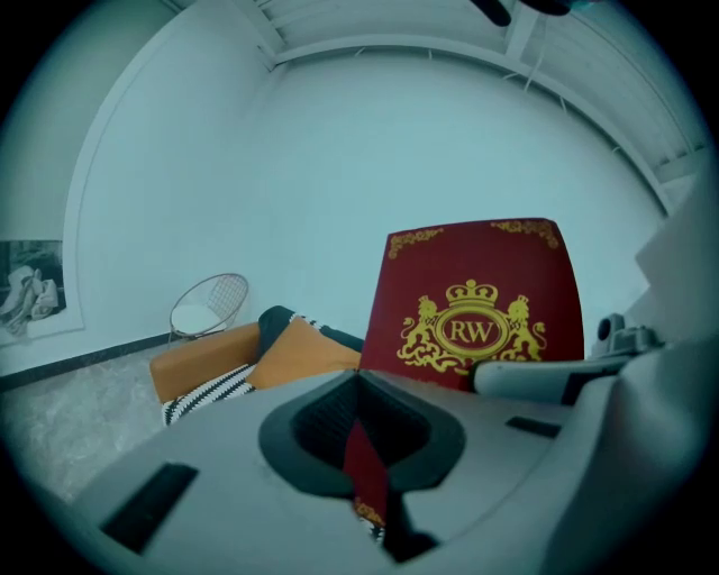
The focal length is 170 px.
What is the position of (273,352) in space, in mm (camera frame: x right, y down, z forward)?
(-371, 279, 680)

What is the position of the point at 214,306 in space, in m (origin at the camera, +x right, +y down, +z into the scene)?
(-1.014, 0.121, 0.987)

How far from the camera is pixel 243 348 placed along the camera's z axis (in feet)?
2.367

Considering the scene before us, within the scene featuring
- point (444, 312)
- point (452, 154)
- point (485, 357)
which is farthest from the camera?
point (452, 154)

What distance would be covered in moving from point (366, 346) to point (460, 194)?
0.901 meters

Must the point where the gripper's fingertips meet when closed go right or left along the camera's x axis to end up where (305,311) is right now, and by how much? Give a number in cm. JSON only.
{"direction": "left", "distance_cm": 29.6}

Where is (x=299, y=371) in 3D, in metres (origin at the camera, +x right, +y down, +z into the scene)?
(-0.228, 0.323, 0.608)

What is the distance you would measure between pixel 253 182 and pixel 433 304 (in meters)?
1.327

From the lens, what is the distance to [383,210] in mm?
777

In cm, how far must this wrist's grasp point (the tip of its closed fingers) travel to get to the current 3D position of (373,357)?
1.2

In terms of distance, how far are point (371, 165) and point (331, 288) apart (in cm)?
67.6

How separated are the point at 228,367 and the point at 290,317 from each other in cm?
39.9

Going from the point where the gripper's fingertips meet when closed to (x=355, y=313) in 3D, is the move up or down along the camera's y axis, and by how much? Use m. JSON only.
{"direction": "down", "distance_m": 0.072}

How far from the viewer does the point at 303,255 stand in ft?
2.878

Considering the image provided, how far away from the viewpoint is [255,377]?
60.8 cm

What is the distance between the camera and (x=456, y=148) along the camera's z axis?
66.9cm

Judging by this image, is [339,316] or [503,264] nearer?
[503,264]

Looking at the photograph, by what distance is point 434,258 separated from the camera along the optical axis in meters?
0.127

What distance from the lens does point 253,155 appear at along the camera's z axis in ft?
3.015

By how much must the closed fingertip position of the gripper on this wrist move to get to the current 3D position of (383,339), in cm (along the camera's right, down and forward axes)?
(1.1, -1.5, 1.4)

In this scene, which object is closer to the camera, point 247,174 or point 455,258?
point 455,258

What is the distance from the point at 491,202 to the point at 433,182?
1.019ft

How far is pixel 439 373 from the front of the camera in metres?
0.095

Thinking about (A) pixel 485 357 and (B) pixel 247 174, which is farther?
(B) pixel 247 174

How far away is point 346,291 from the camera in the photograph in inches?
33.07

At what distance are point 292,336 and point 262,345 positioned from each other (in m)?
0.257

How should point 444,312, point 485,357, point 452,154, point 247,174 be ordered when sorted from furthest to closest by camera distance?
point 247,174 > point 452,154 > point 444,312 > point 485,357
